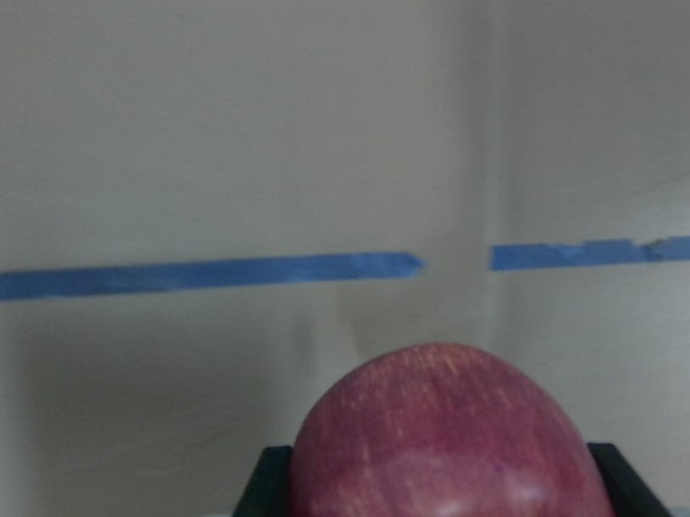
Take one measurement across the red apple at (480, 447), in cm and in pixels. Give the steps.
Physical size ≈ 7.0 cm
Edges: (295, 447), (585, 447)
Size in the image = 585 − 295 = 290 px
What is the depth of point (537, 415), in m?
0.133
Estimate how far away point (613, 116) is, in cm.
21.5
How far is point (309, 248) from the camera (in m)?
0.203
